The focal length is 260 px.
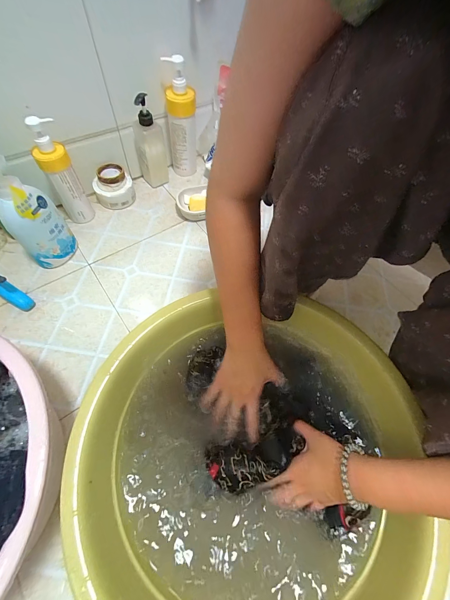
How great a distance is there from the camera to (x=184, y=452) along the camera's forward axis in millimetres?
382

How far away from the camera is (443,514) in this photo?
262 mm

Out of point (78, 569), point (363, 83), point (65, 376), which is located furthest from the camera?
point (65, 376)

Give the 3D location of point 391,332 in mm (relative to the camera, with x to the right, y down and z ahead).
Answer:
(379, 75, 591)

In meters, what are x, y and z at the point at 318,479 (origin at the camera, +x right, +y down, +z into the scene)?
(0.124, 0.240, 0.347)

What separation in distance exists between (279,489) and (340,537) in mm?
90

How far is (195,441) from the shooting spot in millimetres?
391

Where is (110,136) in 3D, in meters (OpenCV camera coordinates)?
(-0.305, -0.437, 0.693)

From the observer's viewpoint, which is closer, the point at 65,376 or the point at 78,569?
the point at 78,569

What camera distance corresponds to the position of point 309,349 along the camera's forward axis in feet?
1.473

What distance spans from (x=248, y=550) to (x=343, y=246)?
39.2 cm

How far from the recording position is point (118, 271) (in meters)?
0.638

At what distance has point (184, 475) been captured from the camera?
36.8 centimetres

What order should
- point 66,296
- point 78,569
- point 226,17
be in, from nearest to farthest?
point 78,569, point 66,296, point 226,17

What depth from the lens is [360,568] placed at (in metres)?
0.318

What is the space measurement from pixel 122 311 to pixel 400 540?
0.583 meters

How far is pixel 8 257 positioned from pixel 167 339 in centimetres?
51.6

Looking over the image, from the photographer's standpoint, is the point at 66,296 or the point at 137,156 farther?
the point at 137,156

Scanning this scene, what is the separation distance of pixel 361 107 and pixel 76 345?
58.6 cm

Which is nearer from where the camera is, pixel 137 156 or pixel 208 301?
pixel 208 301

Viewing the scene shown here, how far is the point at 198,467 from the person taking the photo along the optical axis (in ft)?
1.219

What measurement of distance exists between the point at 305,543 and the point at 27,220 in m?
0.707

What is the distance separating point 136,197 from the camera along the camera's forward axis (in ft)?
2.542
